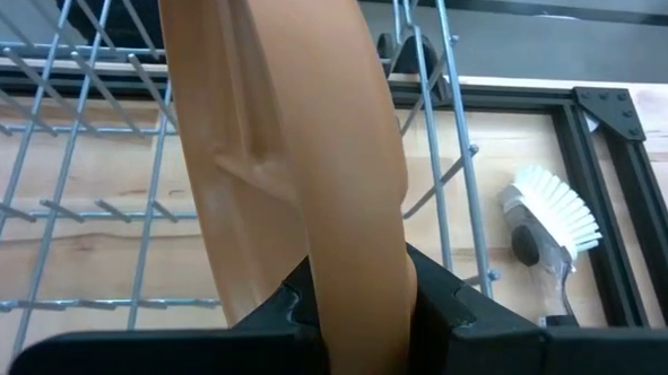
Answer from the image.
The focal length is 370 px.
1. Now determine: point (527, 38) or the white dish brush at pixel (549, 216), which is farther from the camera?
Point (527, 38) is more distant.
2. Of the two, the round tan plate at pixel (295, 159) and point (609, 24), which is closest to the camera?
It looks like the round tan plate at pixel (295, 159) is nearer.
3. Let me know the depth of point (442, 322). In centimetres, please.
Point (442, 322) sits about 6.1 cm away.
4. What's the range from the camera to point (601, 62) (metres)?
Approximately 1.518 m.
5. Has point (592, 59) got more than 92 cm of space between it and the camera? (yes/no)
Yes
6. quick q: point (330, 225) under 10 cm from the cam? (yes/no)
Yes
